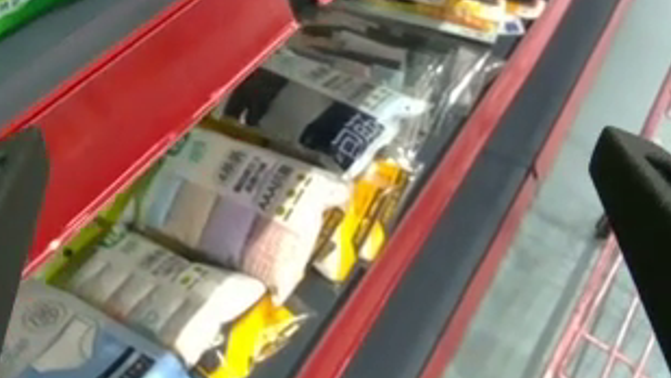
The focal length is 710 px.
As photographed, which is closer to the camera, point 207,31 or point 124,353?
point 207,31

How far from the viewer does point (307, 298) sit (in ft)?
2.21

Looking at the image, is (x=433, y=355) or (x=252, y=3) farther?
(x=433, y=355)

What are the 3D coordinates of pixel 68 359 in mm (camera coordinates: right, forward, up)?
(-218, 569, -139)

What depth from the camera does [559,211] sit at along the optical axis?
147.1cm

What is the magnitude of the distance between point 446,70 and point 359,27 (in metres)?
0.14

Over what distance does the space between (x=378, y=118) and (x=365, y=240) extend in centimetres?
11.9

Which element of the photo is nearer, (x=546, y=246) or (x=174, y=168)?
(x=174, y=168)

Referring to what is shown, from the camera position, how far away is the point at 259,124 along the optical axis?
720mm

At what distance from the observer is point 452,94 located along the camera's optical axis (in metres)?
0.87

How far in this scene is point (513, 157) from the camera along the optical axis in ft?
4.51

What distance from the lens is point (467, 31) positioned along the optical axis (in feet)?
3.19

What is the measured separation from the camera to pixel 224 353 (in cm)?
61.6

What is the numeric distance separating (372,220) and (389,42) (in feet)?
0.93

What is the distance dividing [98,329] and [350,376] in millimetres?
535

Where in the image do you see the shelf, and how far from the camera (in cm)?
[207,38], 26.5 cm

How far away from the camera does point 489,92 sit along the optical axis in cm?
91.2

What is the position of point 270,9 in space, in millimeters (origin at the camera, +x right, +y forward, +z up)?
(-28, 294, 74)
